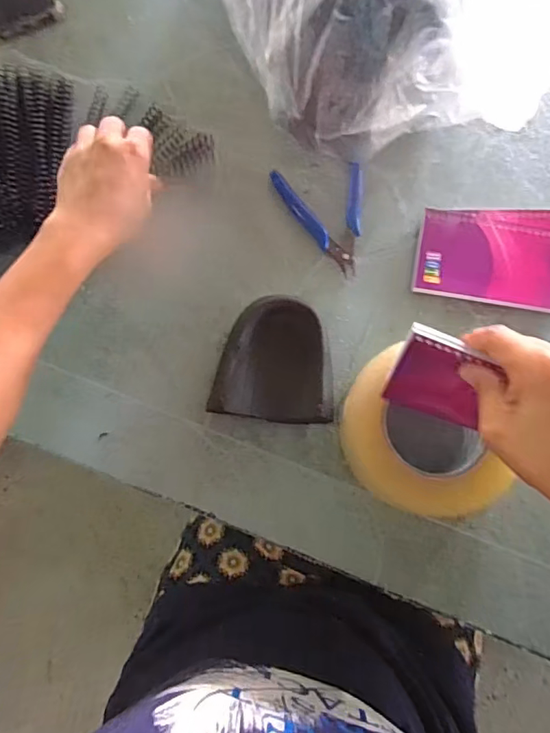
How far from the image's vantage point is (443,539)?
1.305ft

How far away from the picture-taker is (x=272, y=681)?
354 millimetres

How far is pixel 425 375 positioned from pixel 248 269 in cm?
19.5

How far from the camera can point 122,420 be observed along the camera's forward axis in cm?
42.6

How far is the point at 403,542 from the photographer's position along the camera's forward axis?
39.7 cm

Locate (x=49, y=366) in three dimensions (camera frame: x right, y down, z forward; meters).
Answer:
(-0.196, 0.000, 0.433)

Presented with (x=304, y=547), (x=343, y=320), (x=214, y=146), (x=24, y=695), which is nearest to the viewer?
(x=304, y=547)

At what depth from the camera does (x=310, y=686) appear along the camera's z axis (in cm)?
37.3

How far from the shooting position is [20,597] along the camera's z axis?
4.056ft

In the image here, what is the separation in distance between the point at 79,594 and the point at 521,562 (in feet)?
3.901

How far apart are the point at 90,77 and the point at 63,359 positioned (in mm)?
290

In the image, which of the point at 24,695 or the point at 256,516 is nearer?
the point at 256,516

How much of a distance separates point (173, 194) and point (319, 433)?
258 millimetres

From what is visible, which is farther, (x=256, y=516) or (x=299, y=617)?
(x=299, y=617)

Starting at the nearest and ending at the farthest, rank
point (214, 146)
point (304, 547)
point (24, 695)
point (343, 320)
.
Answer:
point (304, 547), point (343, 320), point (214, 146), point (24, 695)

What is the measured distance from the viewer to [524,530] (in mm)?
394

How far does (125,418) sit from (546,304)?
375 mm

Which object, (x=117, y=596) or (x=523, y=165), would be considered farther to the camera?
(x=117, y=596)

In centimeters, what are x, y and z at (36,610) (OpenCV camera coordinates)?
(-59.3, 60.8, 123.6)

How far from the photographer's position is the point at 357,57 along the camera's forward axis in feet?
1.445

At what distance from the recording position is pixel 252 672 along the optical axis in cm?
36.1

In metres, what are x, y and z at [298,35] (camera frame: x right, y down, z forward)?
(0.021, -0.295, 0.443)

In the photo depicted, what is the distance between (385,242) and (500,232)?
10.2cm
